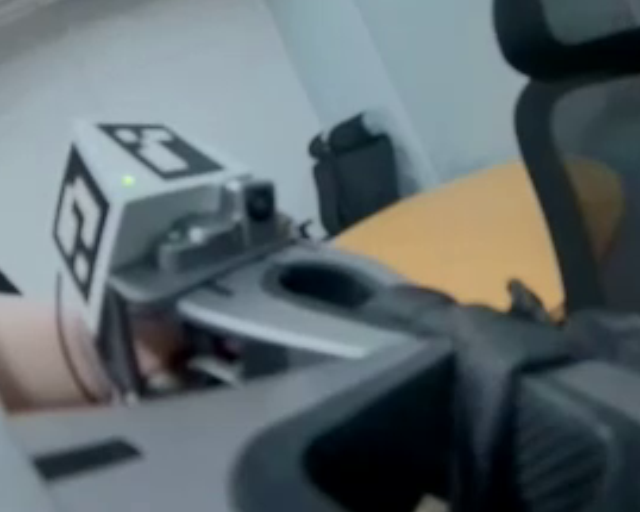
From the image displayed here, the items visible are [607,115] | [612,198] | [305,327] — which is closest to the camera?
[305,327]

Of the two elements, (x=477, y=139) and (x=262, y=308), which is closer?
(x=262, y=308)

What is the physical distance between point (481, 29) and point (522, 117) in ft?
2.384

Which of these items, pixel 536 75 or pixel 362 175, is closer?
pixel 536 75

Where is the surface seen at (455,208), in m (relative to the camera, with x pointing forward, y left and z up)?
(0.948, -0.370, 0.125)

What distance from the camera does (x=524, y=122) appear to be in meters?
0.349

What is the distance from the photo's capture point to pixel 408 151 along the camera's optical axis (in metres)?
1.609

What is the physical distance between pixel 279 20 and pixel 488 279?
7.754 feet

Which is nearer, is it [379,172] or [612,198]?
[612,198]

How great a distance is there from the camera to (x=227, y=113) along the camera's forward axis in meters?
2.443

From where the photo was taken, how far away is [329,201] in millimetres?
2436

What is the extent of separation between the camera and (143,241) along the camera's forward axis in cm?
15.2

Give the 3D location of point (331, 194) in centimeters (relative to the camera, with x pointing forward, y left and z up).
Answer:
(236.9, -6.7, 39.6)

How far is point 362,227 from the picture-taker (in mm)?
1309

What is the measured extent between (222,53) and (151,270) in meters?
2.676

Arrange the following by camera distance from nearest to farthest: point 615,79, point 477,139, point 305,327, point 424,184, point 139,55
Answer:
point 305,327, point 615,79, point 477,139, point 424,184, point 139,55

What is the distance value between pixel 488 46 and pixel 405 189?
102.7 cm

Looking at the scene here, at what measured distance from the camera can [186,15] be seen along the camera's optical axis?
229.0 cm

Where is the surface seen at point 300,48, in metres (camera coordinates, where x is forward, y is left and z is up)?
(2.097, 0.191, 1.273)

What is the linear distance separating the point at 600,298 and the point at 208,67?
267.3cm

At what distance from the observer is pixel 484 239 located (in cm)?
67.1

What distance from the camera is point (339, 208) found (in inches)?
91.18

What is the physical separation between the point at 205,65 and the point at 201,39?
199 millimetres
